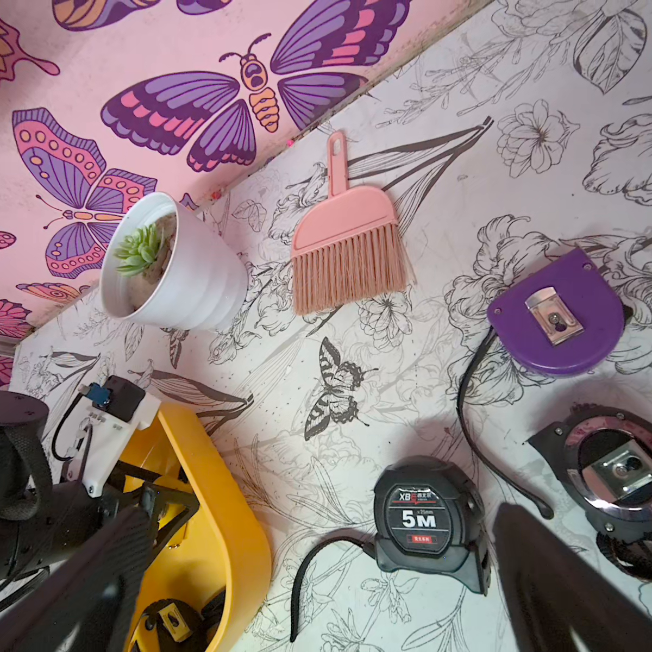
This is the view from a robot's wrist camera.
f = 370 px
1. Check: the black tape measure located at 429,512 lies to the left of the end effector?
No
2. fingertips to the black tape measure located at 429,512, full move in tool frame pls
Right by 67 millimeters, down by 116 millimeters, forward by 94 millimeters
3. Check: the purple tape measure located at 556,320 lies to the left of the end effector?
No
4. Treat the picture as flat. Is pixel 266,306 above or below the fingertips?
Above
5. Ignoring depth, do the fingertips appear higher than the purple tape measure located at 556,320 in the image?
No
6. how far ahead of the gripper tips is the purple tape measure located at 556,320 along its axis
143 millimeters
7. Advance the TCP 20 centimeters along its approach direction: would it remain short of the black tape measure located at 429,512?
No
